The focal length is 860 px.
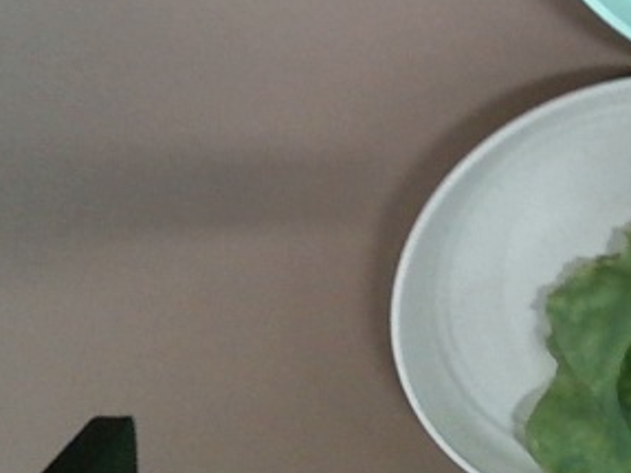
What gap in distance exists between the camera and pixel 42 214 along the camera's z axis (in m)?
0.353

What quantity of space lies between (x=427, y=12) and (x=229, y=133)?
8.8cm

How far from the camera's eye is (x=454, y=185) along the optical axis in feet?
0.978

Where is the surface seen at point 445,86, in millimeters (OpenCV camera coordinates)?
(48, -55, 307)

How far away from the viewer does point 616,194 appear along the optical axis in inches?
12.23

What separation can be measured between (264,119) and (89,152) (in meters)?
0.069

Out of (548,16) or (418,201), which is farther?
(418,201)

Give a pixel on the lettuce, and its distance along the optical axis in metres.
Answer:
[616, 346], 0.300 metres

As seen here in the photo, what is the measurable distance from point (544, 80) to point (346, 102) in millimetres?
73

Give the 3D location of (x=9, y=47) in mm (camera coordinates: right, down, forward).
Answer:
(-110, -69, 322)

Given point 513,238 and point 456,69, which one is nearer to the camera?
point 456,69

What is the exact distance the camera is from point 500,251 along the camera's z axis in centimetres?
32.8

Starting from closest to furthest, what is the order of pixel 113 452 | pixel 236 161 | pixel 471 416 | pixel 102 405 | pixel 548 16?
pixel 113 452, pixel 548 16, pixel 236 161, pixel 471 416, pixel 102 405

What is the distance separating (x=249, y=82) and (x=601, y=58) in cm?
12.9

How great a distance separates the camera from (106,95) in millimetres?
326

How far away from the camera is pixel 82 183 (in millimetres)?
344

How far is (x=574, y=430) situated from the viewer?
332mm

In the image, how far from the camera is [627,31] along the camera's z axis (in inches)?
10.18
